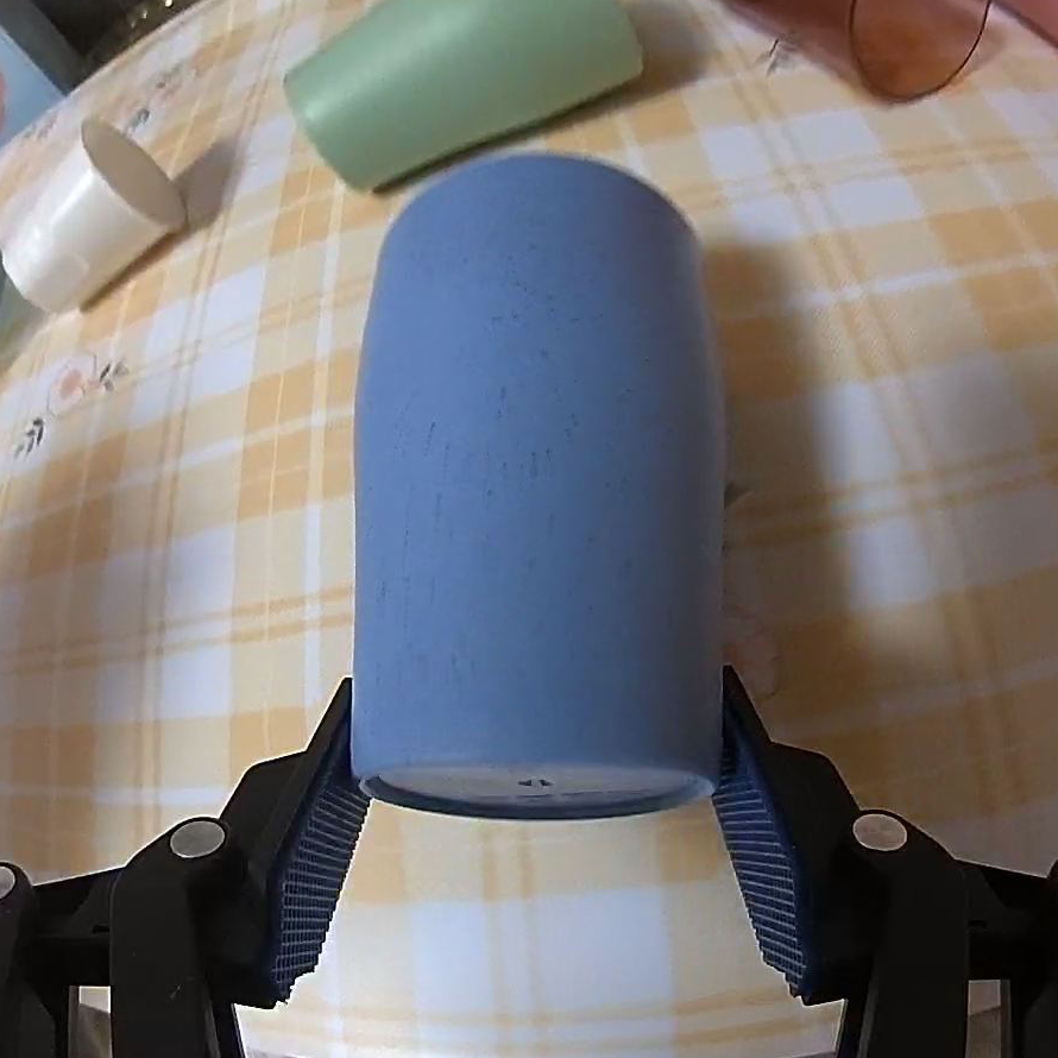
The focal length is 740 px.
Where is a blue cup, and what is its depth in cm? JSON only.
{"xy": [542, 385], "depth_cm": 9.9}
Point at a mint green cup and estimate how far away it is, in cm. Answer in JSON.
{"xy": [509, 32], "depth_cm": 18.2}
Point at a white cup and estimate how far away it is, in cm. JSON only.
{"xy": [106, 203], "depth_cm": 22.7}
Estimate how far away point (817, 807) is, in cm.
8.1
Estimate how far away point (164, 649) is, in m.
0.190
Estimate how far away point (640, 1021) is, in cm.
12.2
